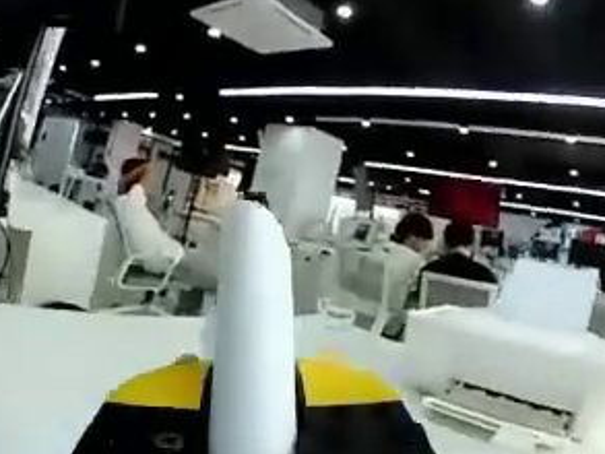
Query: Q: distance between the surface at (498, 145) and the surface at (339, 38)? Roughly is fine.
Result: approx. 10 feet
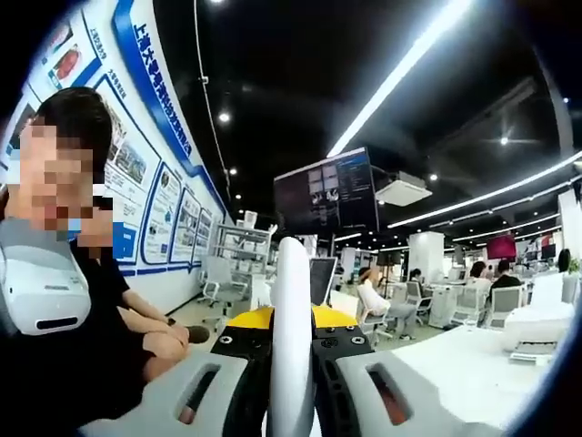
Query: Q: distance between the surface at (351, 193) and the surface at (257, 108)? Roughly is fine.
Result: approx. 7 feet
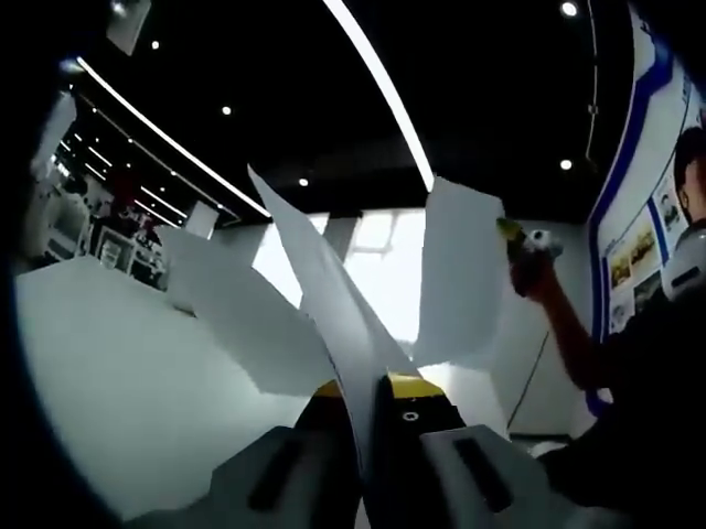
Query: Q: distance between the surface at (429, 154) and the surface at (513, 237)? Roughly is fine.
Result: approx. 8 feet
